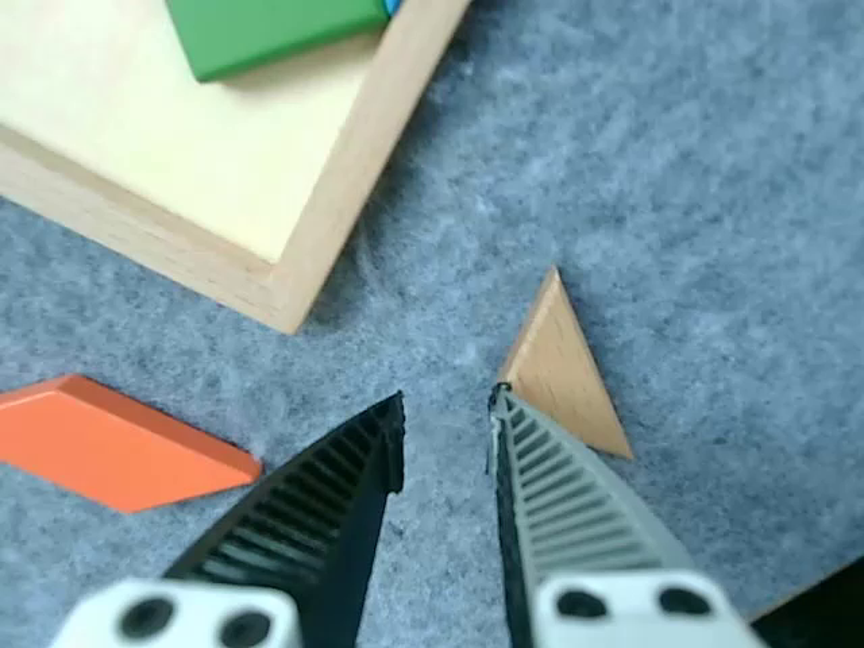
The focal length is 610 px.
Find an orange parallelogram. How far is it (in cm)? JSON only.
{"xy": [116, 440], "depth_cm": 13.7}
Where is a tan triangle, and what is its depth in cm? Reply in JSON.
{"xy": [560, 363], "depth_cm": 12.6}
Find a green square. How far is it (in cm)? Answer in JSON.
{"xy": [270, 29], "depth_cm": 10.3}
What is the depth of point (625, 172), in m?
0.118
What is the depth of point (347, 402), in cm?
14.1
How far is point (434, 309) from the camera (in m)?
0.132
